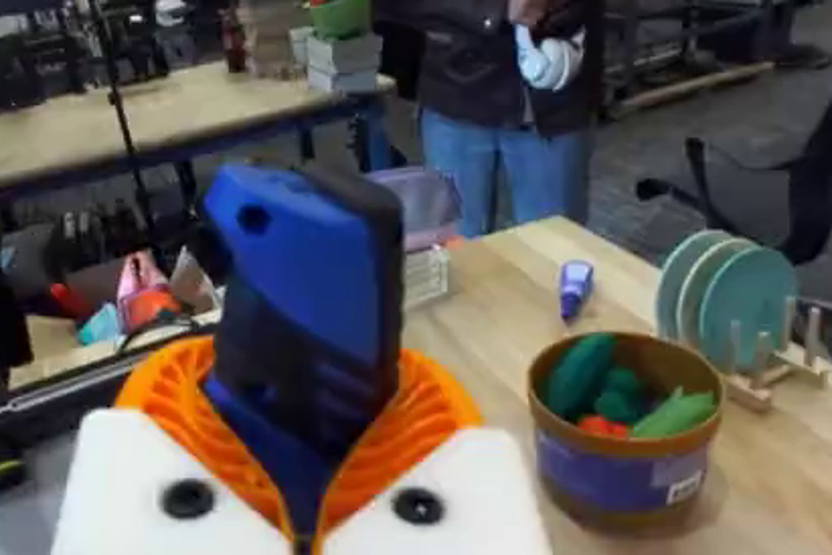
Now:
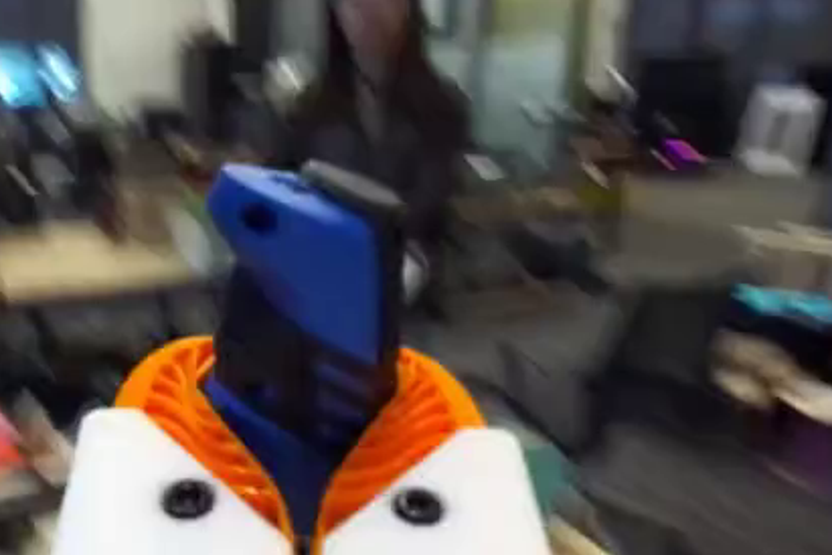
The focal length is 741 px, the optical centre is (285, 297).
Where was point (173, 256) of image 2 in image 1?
[300, 82]
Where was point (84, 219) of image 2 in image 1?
[206, 56]
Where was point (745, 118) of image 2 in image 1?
out of view
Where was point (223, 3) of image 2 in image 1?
out of view
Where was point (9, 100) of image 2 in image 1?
out of view
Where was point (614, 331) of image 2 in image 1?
[829, 103]
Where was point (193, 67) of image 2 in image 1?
out of view
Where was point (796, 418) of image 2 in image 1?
out of view
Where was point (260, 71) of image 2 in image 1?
out of view
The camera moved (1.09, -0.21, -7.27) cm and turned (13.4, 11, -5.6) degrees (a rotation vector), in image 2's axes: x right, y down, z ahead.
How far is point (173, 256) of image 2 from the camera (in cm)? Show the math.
In image 1: (300, 82)
Lens distortion: small
With the camera's turn undone = (300, 82) rotated by (-13.4, -11, 5.6) degrees = (170, 255)
Parallax in x = 170 - 173 = -3 px, too small to triangulate
Depth by eye ≈ 278.8 cm
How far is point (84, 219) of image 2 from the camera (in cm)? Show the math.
In image 1: (206, 56)
Lens distortion: small
With the camera's turn undone = (206, 56) rotated by (-13.4, -11, 5.6) degrees = (80, 219)
Parallax in x = 80 - 84 = -4 px, too small to triangulate
Depth by eye ≈ 365.3 cm
